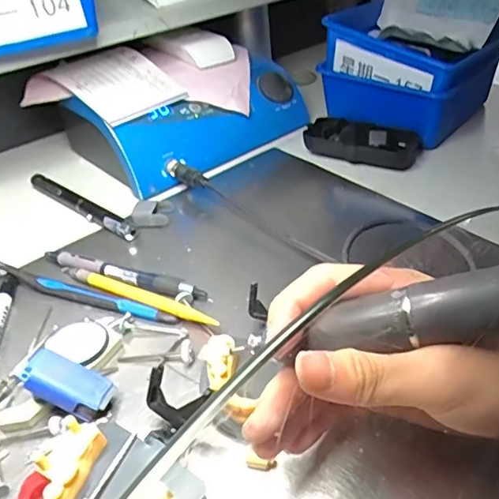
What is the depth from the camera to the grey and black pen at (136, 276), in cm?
37.8
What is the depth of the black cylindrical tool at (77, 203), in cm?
46.1
